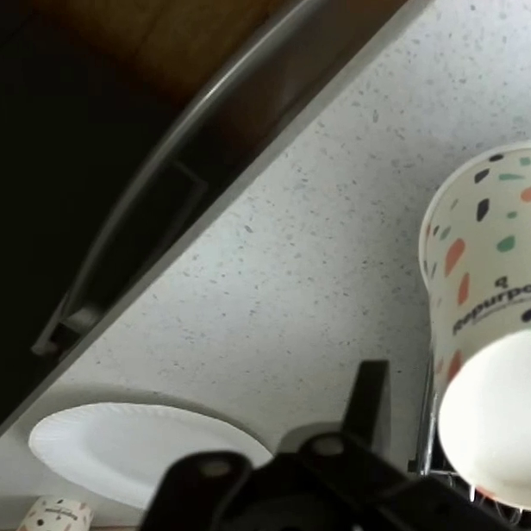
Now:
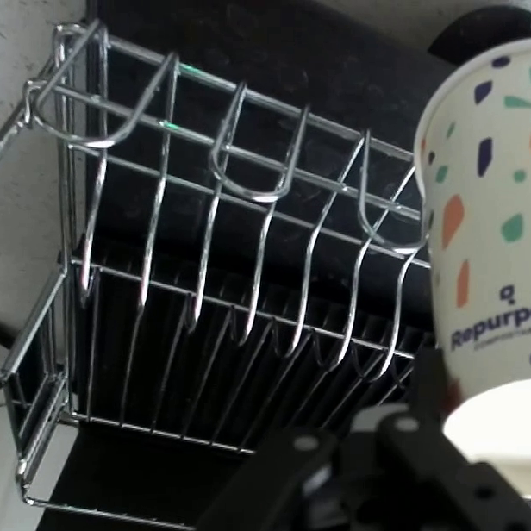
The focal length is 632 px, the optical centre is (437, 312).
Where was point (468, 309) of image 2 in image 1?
moved
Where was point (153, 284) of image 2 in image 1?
hidden
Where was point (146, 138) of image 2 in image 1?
hidden
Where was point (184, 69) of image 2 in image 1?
out of view
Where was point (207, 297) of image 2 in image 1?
out of view
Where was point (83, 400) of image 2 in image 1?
out of view
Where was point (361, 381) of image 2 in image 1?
out of view
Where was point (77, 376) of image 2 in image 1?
out of view
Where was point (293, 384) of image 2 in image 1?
out of view
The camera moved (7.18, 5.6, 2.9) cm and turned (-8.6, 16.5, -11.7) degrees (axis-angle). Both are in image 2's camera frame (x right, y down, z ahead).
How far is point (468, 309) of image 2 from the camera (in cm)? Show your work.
In image 1: it moved, so can't triangulate
Depth ≈ 14.7 cm
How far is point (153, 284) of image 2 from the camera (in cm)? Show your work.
In image 1: hidden, so can't triangulate
Depth ≈ 37.0 cm
